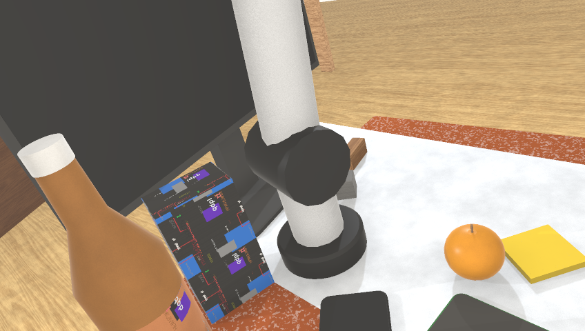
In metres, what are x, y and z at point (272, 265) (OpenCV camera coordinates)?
(-0.027, 0.135, 0.571)

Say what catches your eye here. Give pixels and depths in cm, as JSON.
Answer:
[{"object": "monitor", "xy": [133, 92], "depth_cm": 53.5}, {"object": "box", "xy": [210, 238], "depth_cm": 47.3}, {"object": "tile", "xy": [542, 254], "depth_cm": 45.8}, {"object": "bottle", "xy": [110, 252], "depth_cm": 30.9}]

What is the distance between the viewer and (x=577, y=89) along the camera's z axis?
210.7cm

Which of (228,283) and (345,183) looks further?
(345,183)

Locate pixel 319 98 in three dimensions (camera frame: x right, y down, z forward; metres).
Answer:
(0.189, -0.461, 2.931)

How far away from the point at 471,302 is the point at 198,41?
483 mm

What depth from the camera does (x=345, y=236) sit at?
527 millimetres

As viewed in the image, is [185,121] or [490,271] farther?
[185,121]

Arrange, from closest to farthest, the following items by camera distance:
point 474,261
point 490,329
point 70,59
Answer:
point 490,329
point 474,261
point 70,59

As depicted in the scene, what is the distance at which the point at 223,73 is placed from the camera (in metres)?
0.652

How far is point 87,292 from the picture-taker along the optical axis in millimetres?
311

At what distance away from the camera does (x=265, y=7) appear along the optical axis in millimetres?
394

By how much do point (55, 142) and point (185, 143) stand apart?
327mm

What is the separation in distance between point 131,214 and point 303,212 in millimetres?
1985

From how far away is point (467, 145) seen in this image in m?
0.688

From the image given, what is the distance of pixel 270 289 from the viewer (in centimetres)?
53.5

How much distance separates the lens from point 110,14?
0.501 metres

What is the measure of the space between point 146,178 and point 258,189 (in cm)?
21.7
